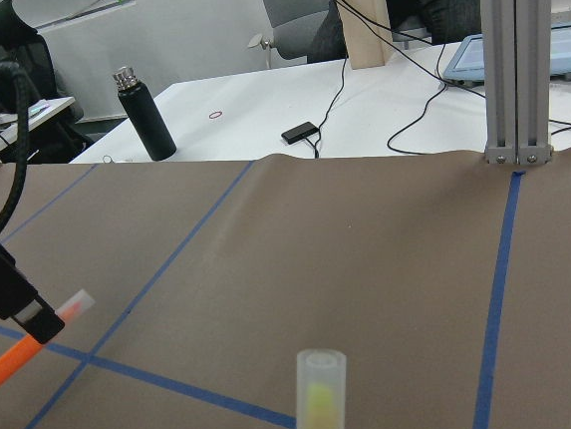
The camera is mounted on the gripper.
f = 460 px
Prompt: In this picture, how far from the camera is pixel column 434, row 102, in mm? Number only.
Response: 969

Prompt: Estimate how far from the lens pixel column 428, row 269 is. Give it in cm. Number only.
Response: 46.5

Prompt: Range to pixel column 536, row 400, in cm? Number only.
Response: 33.5

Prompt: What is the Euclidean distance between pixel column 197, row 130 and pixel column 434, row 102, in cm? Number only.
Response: 61.6

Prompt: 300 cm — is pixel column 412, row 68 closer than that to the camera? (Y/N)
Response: Y.

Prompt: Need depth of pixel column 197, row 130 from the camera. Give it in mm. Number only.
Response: 1244

